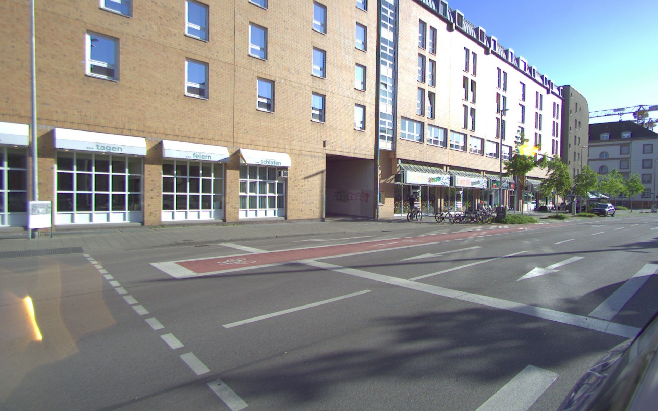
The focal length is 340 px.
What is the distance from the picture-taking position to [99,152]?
14.3 meters

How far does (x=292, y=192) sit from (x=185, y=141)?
6.69 m

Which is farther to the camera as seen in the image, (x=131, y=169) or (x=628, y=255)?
(x=131, y=169)

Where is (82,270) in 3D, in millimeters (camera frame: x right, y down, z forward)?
(-5208, 1431, 7313)

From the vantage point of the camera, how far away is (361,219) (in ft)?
77.7

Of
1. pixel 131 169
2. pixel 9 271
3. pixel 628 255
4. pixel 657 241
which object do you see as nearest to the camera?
pixel 9 271

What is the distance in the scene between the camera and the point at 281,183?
804 inches

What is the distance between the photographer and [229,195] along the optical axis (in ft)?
58.6

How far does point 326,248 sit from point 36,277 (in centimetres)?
710

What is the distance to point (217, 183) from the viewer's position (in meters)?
18.4

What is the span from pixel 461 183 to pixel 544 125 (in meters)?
26.0

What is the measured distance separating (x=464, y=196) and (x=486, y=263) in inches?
1178

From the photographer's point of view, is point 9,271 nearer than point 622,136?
Yes

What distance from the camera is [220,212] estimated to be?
17.8 m

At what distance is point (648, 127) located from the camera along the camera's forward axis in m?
75.7

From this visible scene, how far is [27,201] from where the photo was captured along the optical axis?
36.8ft

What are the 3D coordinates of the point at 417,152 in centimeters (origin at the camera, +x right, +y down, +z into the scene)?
(781, -399, 2867)

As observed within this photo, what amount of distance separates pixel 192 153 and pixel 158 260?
8.69 meters

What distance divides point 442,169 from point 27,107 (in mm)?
28645

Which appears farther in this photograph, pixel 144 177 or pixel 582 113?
pixel 582 113

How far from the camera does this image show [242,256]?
366 inches

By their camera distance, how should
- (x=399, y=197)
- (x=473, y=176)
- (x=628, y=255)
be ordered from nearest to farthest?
(x=628, y=255)
(x=399, y=197)
(x=473, y=176)

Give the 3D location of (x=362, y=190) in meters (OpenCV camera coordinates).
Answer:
(2.96, -0.81, 26.45)
